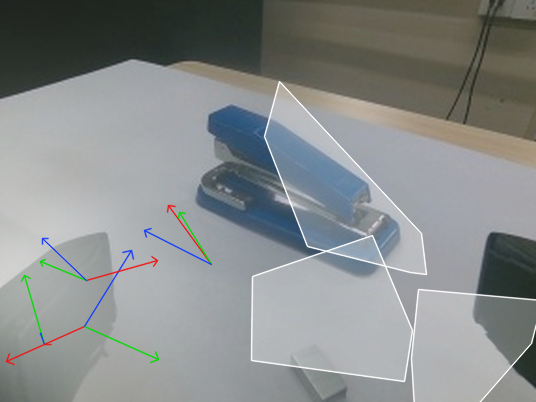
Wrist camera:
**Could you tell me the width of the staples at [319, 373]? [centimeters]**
1.5

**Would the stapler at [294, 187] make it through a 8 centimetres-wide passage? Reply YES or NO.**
YES

